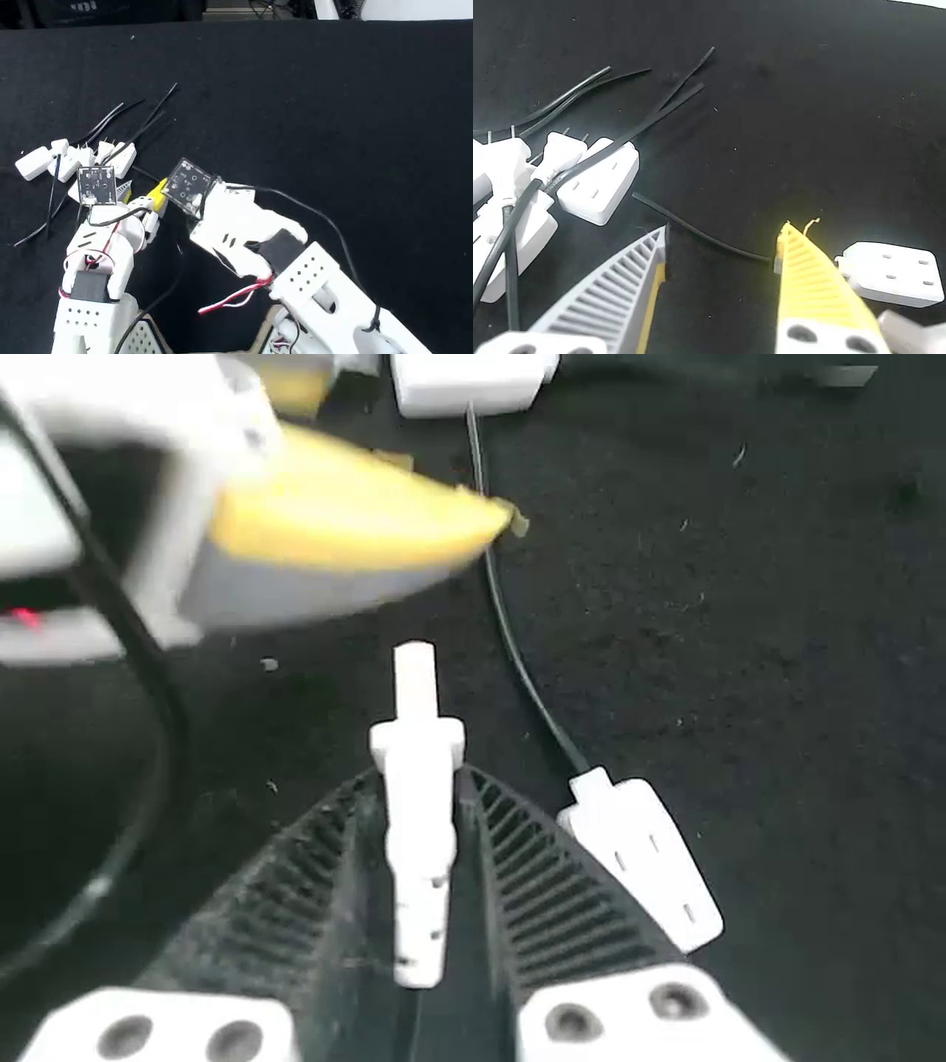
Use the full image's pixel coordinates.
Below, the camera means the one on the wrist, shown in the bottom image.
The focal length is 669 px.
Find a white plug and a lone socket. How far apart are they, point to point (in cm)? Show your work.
White plug: pixel (416, 858), depth ≈ 11.4 cm
Lone socket: pixel (643, 858), depth ≈ 19.4 cm
Difference across the image ≈ 6.3 cm
Depth difference = 19.4 - 11.4 = 8.0 cm
Straight-line distance = sqrt(difference across the image^2 + depth difference^2) = sqrt(6.3^2 + 8.0^2) = 10.2 cm
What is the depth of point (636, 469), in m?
0.246
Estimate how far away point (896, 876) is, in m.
0.230
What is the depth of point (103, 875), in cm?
18.5
